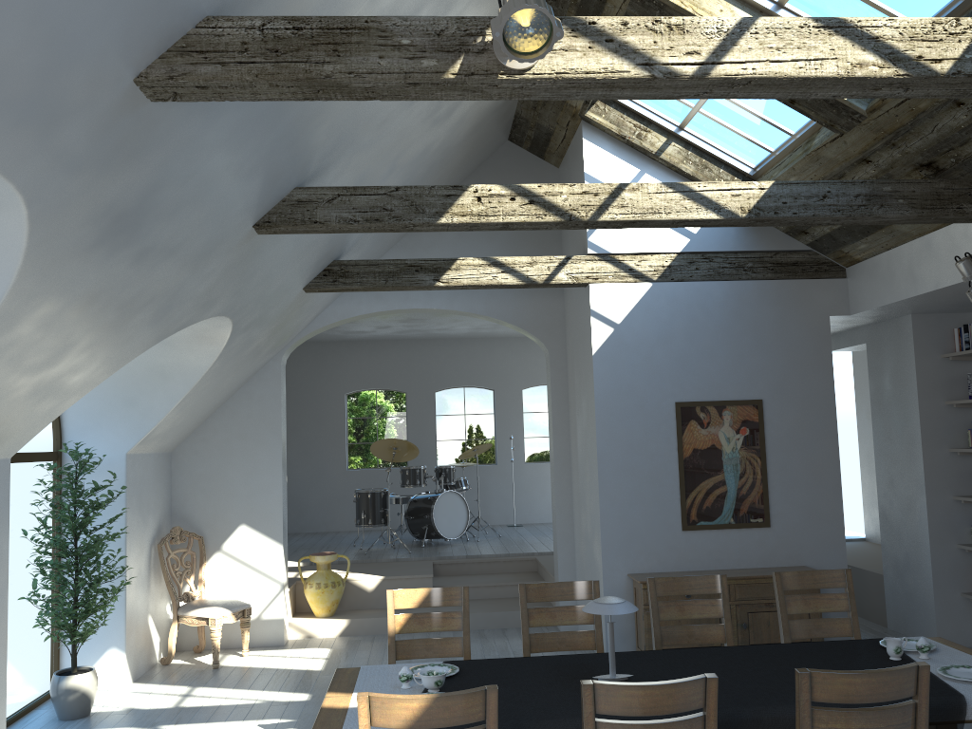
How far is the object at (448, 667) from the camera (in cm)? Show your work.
Edges: (410, 670), (459, 669)
Actual size ≈ 22.8 cm
Size in the image = √((459 - 410)² + (670 - 669)²) = 49 px
Focal length ≈ 840 px
Depth = focal length × actual size / size in the image = 840 × 22.8 / 49 = 390.9 cm
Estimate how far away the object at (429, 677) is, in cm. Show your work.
Edges: (415, 673), (446, 673)
Actual size ≈ 13.6 cm
Size in the image = 446 - 415 = 31 px
Depth = focal length × actual size / size in the image = 840 × 13.6 / 31 = 368.5 cm
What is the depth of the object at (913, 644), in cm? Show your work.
Edges: (880, 645), (935, 645)
Actual size ≈ 27.1 cm
Size in the image = 935 - 880 = 55 px
Depth = focal length × actual size / size in the image = 840 × 27.1 / 55 = 413.9 cm
